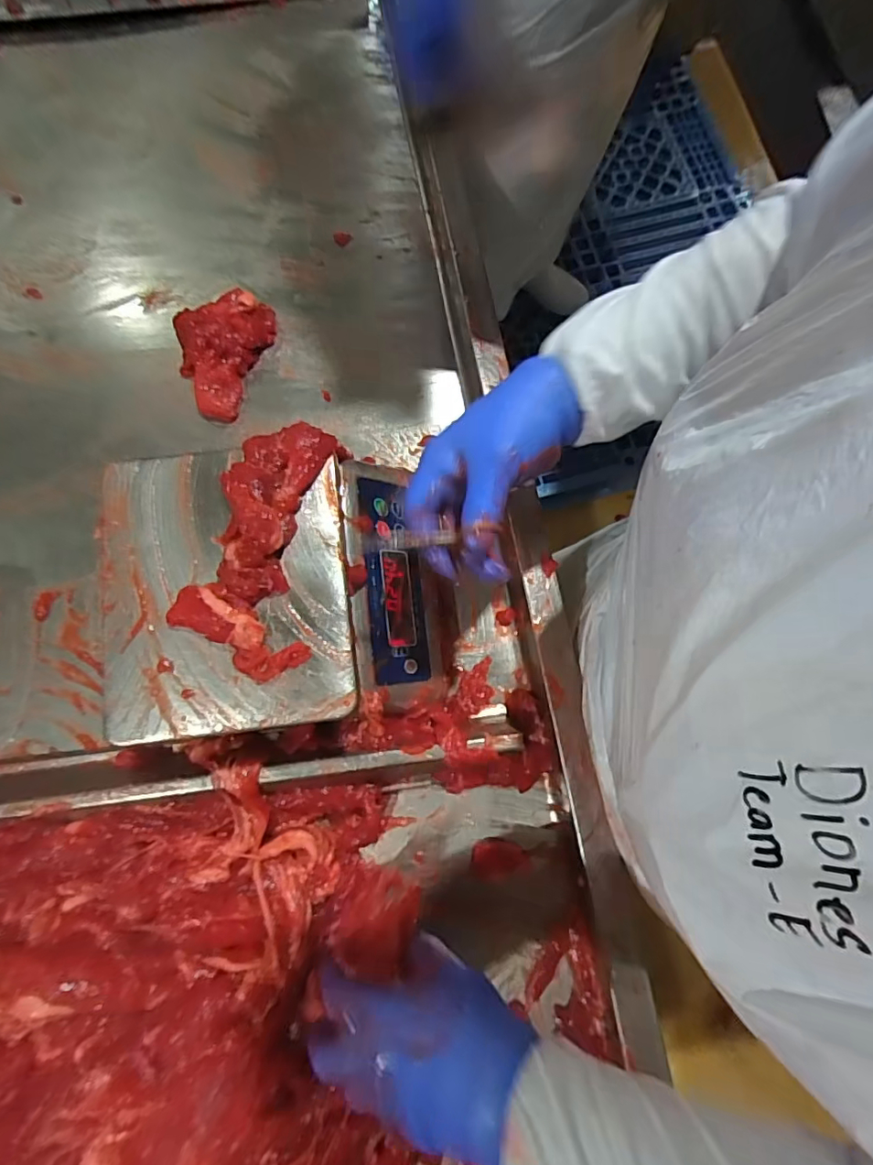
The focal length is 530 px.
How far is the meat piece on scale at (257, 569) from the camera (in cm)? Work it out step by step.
Edge pixels: (334, 435), (239, 673)
Real span ≈ 19.7 cm
Span in the image = sqrt((334 - 239)^2 + (673 - 435)^2) = 256 px
Depth = focal length * real span / span in the image = 530 * 19.7 / 256 = 40.8 cm
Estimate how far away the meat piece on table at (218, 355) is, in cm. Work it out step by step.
Edge pixels: (231, 290), (231, 423)
Real span ≈ 14.3 cm
Span in the image = 423 - 290 = 133 px
Depth = focal length * real span / span in the image = 530 * 14.3 / 133 = 57.0 cm
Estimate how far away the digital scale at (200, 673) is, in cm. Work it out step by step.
Edge pixels: (222, 452), (222, 735)
Real span ≈ 25.1 cm
Span in the image = 735 - 452 = 283 px
Depth = focal length * real span / span in the image = 530 * 25.1 / 283 = 47.0 cm
